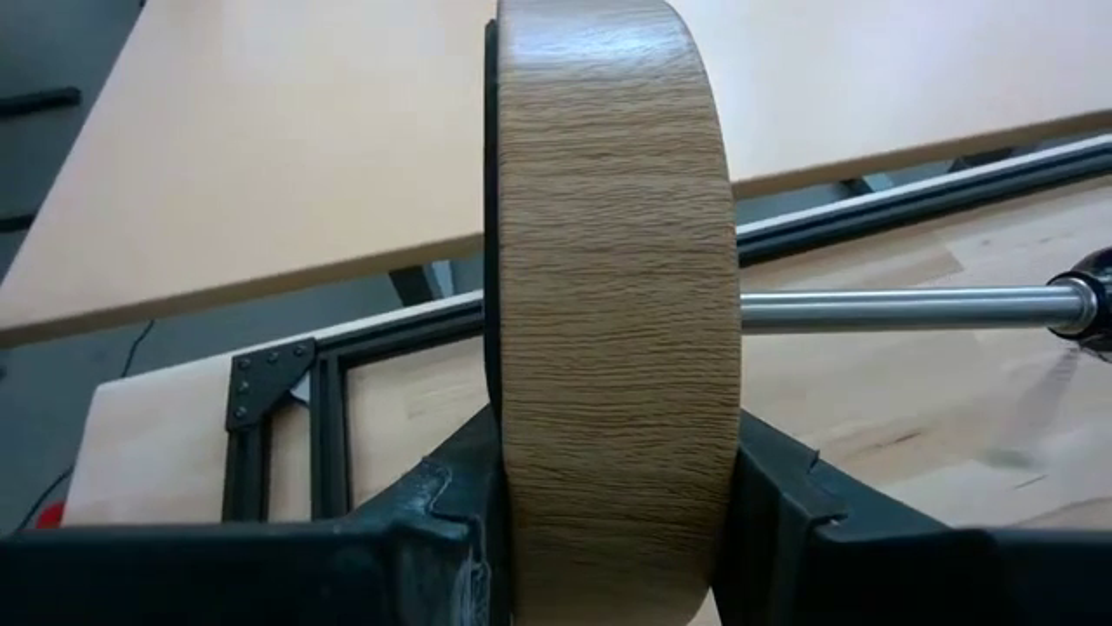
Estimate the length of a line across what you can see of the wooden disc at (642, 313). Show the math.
Real size ≈ 3.5 cm
Edges: (499, 313), (739, 313)
Size in the image = 739 − 499 = 240 px
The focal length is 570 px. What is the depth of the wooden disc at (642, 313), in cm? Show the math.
Distance from the camera = focal length × real size ÷ size in the image = 570 × 3.5 ÷ 240 = 8.3 cm
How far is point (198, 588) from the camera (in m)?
0.04
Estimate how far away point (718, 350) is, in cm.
8.2
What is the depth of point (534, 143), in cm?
8.6
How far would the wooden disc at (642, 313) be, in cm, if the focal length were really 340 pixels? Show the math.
Distance from the camera = focal length × real size ÷ size in the image = 340 × 3.5 ÷ 240 = 5.0 cm
